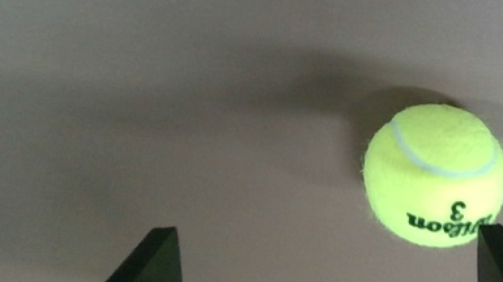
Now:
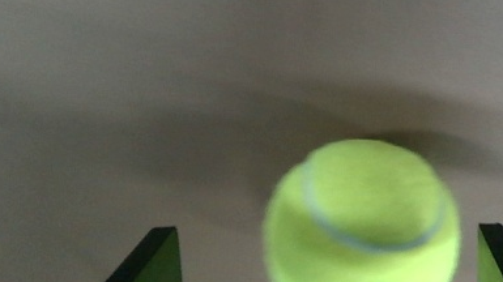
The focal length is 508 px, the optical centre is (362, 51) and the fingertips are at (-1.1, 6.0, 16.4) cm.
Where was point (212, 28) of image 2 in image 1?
[314, 26]
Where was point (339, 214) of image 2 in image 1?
[425, 152]
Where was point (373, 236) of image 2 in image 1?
[451, 166]
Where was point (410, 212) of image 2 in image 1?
[476, 150]
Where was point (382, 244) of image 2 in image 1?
[458, 171]
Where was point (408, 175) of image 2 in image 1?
[471, 125]
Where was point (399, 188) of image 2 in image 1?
[466, 134]
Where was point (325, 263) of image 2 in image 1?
[416, 187]
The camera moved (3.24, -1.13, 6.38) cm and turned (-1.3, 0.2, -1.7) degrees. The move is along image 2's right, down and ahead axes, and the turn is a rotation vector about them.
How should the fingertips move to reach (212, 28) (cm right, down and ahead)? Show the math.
Match in image 1: (314, 26)
Lens distortion: small
Without the rotation = (314, 26) rotated by (1.3, -0.2, 1.7) degrees = (313, 13)
Shift in x = 313 - 212 = 101 px
Pixels from centre = 313 - 362 = -49 px
Depth = (focal length * move right - pixels from centre * move ahead) / shift = (508 * 3.24 - (-49) * 6.38) / 101 = (1645.92 - (-312.62)) / 101 = 1958.54 / 101 = 19.4 cm
Right of the camera = (x - centre x) * depth / focal length = (212 - 362) * 19.4 / 508 = -5.7 cm
Down from the camera = (y - centre y) * depth / focal length = (28 - 51) * 19.4 / 508 = -0.9 cm
From the fingertips = (right, down, depth) - fingertips = (-5.7, -0.9, 19.4) - (-1.1, 6.0, 16.4) = (-4.6, -6.9, 3.0) cm
Between the fingers? no
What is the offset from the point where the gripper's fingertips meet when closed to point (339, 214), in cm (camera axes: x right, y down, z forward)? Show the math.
Match in image 1: (425, 152)
Lens distortion: small
Without the rotation = (425, 152) rotated by (1.3, -0.2, 1.7) degrees = (420, 142)
Shift in x = 420 - 339 = 81 px
Pixels from centre = 420 - 362 = 58 px
Depth = (focal length * move right - pixels from centre * move ahead) / shift = (508 * 3.24 - 58 * 6.38) / 81 = (1645.92 - 370.04) / 81 = 1275.88 / 81 = 15.8 cm
Right of the camera = (x - centre x) * depth / focal length = (339 - 362) * 15.8 / 508 = -0.7 cm
Down from the camera = (y - centre y) * depth / focal length = (214 - 51) * 15.8 / 508 = 5.1 cm
From the fingertips = (right, down, depth) - fingertips = (-0.7, 5.1, 15.8) - (-1.1, 6.0, 16.4) = (0.4, -0.9, -0.6) cm
Between the fingers? yes
